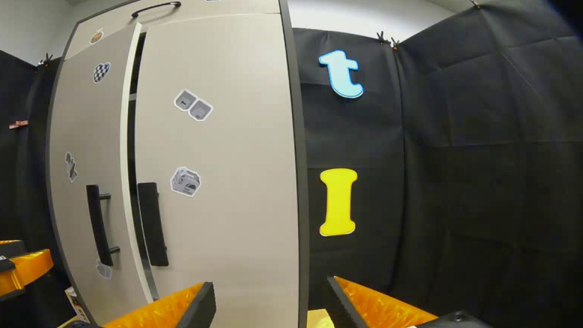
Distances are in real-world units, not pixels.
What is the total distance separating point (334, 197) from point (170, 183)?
2.453ft

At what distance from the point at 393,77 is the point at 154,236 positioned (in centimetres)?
123.0

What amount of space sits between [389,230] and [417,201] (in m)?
0.199

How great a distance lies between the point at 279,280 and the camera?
34.4 centimetres

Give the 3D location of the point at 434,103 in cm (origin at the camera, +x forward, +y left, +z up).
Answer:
(87.1, -61.7, 29.6)

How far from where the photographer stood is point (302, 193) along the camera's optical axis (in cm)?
35.5

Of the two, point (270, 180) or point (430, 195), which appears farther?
point (430, 195)

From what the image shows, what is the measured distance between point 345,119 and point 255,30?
70.6 centimetres

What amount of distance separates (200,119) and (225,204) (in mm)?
145

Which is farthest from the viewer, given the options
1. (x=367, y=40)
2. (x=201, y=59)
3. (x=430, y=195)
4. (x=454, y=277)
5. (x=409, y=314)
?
(x=367, y=40)

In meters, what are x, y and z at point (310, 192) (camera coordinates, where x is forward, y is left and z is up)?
(0.940, -0.076, -0.125)

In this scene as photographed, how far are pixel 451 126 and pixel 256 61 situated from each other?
818mm

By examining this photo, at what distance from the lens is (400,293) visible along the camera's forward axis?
93.9 cm

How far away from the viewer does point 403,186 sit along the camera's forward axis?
104.7 centimetres

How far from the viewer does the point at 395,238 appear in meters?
1.029

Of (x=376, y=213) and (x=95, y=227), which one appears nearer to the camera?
(x=95, y=227)

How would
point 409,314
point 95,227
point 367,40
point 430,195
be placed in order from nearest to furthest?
point 409,314 → point 95,227 → point 430,195 → point 367,40

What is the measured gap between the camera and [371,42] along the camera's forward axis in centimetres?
110.8

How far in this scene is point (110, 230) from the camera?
0.278 m

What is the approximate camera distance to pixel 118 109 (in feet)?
0.899

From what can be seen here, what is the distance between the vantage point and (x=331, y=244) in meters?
0.951

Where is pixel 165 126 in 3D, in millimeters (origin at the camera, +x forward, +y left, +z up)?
(314, 183, 65)
